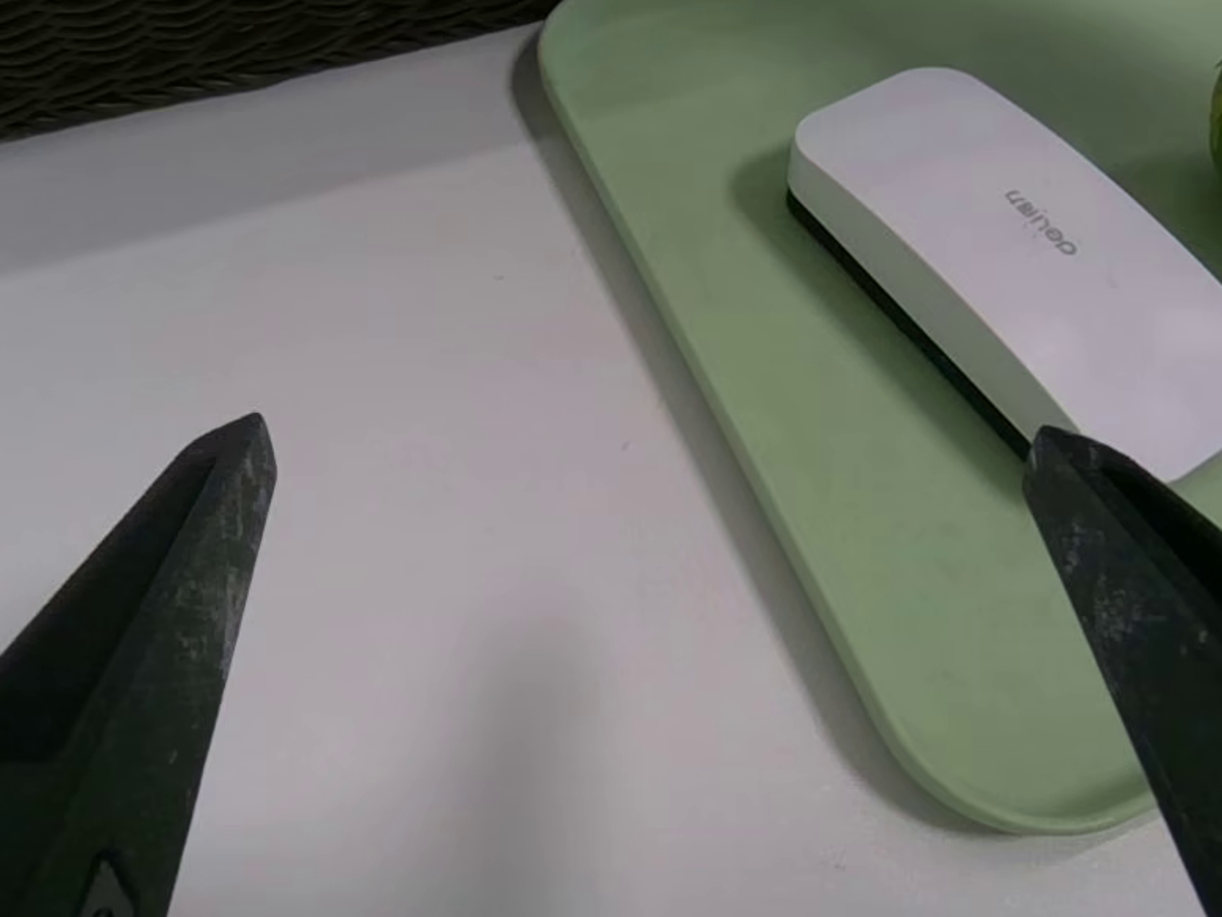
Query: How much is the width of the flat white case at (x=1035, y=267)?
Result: ~2.5 inches
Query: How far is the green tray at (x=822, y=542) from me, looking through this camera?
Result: ~9.3 inches
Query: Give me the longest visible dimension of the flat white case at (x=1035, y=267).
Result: ~5.0 inches
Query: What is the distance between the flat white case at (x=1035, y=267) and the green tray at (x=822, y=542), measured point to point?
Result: ~3.2 inches
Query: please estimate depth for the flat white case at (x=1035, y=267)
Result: ~9.3 inches
